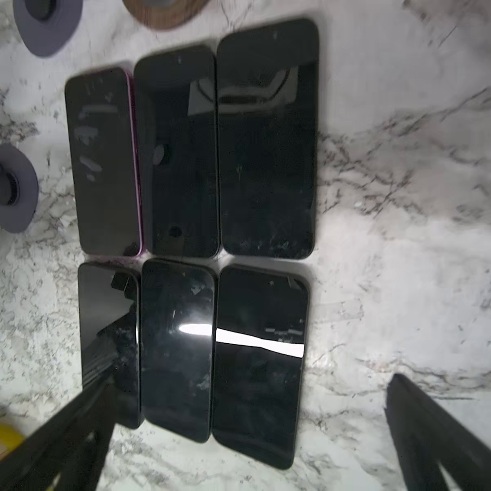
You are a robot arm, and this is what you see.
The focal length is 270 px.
How far ahead of your fingertips is the phone stand located at (14, 186), counting only the way the gripper faces? -> approx. 8.4 inches
In this picture, the black phone located at (175, 75) is left of the gripper or right? -> left
Up or down, and how much, to bring the fingers in line with the phone stand located at (14, 186) in the wrist camera picture? -> 0.1 inches up
You're trying to reach the phone stand located at (14, 186). Move left or right? -> left
Would the gripper still be short of the black phone located at (175, 75) after advancing 4 inches in the direction it points? -> yep
